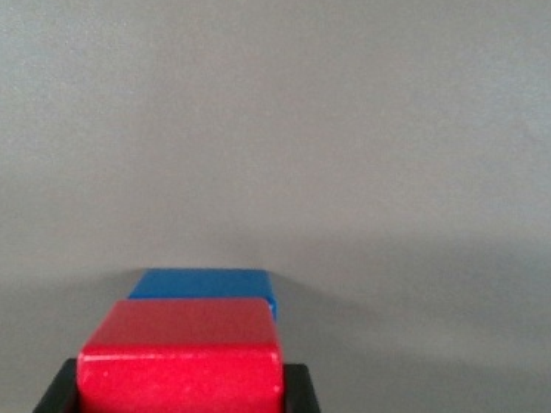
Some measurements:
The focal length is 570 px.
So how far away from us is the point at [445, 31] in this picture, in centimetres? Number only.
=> 22.5
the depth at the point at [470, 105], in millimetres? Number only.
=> 229
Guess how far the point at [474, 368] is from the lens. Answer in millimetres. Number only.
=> 239
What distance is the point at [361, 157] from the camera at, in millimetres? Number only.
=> 228
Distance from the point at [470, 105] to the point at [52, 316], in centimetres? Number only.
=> 18.6
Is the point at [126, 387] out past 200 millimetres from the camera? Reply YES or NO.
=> NO
